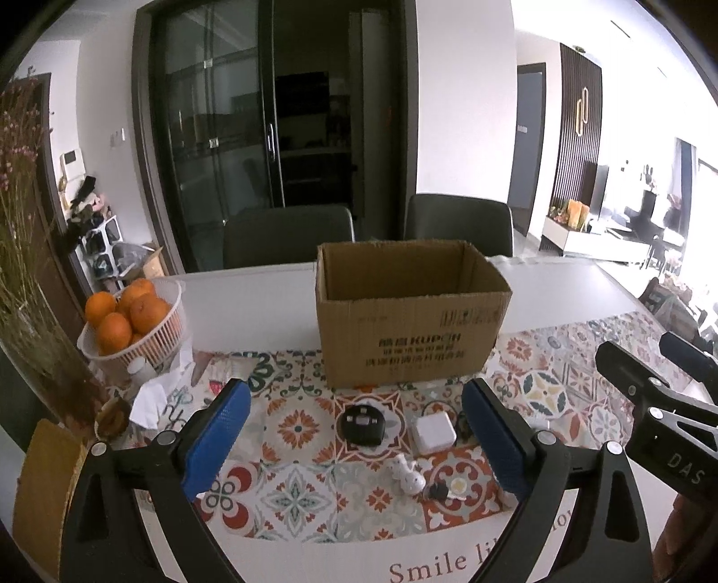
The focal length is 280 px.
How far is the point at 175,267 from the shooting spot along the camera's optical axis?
1.530 m

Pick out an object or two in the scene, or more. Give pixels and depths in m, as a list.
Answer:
- black puck [361, 423]: 0.304 m
- cardboard box [411, 343]: 0.324 m

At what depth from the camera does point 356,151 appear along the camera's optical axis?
4.777ft

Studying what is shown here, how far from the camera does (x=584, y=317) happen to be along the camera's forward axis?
0.477 metres

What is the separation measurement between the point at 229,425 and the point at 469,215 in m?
0.904

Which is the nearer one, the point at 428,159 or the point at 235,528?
the point at 235,528

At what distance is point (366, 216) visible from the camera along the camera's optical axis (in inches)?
66.16

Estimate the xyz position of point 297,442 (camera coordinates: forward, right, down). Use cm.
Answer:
(30.8, -7.2, 17.1)

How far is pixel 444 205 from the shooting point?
2.673ft

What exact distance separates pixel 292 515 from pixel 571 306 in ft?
2.232

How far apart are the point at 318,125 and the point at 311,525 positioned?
10.120 feet

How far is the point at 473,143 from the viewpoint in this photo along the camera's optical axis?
3.991 feet

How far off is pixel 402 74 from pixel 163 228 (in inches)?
64.52

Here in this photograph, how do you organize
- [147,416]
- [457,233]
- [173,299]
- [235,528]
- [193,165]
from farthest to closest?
[193,165] > [457,233] > [173,299] > [147,416] > [235,528]

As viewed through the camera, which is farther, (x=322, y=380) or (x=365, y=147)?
(x=365, y=147)

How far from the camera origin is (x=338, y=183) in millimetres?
2874

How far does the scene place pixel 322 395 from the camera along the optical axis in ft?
1.207

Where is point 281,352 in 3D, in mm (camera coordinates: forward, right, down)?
(434, -121, 77)
